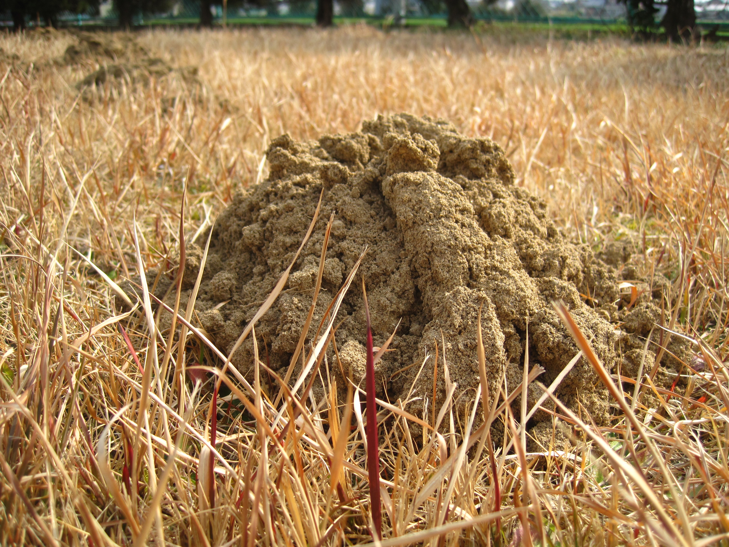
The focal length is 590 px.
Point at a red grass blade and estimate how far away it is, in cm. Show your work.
Location: (371, 424)
Opposite edges: (362, 280), (377, 538)
Apparent size = sqrt((377 - 362)^2 + (538 - 280)^2) = 258 px
True size ≈ 11.4 cm
Distance from the camera = focal length * true size / apparent size = 590 * 11.4 / 258 = 26.1 cm
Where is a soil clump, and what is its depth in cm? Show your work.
Location: (411, 268)
Opposite edges: (218, 220), (644, 326)
Apparent size = sqrt((644 - 218)^2 + (326 - 220)^2) = 439 px
True size ≈ 30.7 cm
Distance from the camera = focal length * true size / apparent size = 590 * 30.7 / 439 = 41.3 cm
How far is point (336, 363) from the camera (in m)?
0.362
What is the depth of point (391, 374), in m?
0.361
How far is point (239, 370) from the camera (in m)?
0.389
